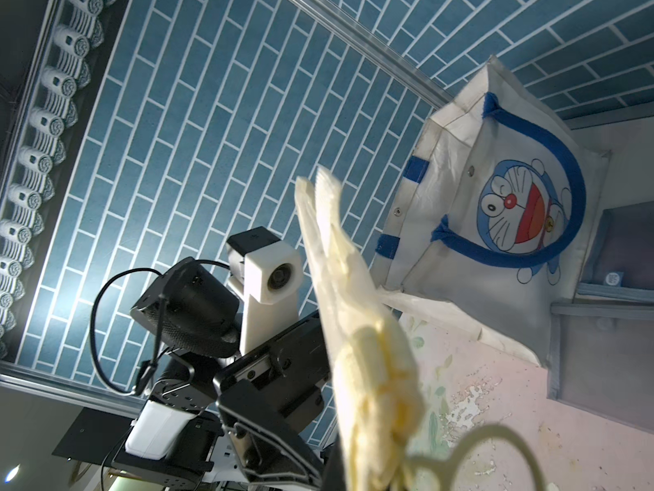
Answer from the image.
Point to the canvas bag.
[491, 211]

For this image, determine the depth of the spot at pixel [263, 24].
0.615 metres

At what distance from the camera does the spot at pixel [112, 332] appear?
0.715 metres

